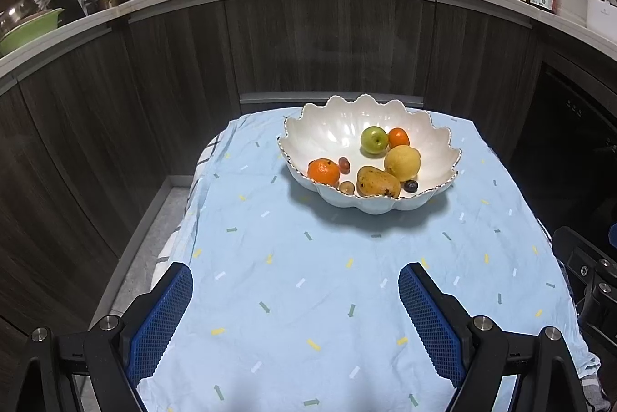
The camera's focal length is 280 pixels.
Input: Is the green apple too wide for a parallel gripper with a 0.092 m stroke? Reply YES or NO.
Output: NO.
Input: For the green apple located at (x=373, y=139) to reach the location of the scalloped white bowl located at (x=327, y=130), what distances along the camera's left/right, up/down and forward/back are needed?
Output: 0.070 m left, then 0.024 m up, then 0.054 m forward.
